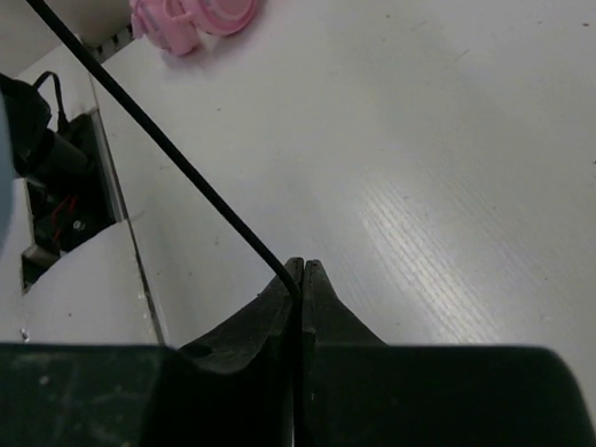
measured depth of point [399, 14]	47.1 cm
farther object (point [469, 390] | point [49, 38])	point [49, 38]
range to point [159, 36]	53.8 cm
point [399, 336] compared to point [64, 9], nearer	point [399, 336]
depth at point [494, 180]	35.5 cm
